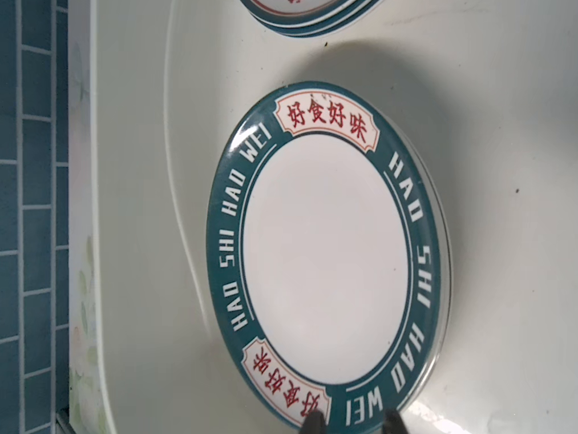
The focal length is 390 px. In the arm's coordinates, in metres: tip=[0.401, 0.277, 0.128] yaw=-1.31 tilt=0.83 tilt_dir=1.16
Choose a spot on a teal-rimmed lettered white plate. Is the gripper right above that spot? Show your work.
Teal-rimmed lettered white plate: at (327, 237)
Spot straight below the gripper: (493, 328)
Error right in the image: about -0.087 m
Error up in the image: about 0.037 m
Image right, in the arm's axes = (cos(yaw), sin(yaw)) = (cos(-1.31), sin(-1.31)) = (0.258, -0.966)
Image up, in the arm's axes = (-sin(yaw), cos(yaw)) = (0.966, 0.258)
Move = error right * image right + error up * image up = -0.087 * (0.258, -0.966) + 0.037 * (0.966, 0.258) = (0.013, 0.094) m
Target = tip + move = (0.401, 0.277) + (0.013, 0.094) = (0.414, 0.371) m
Length of the move = sqrt(0.013^2 + 0.094^2) = 0.095 m
Lined up (within 0.02 m)? 0.095 >= 0.02, so no
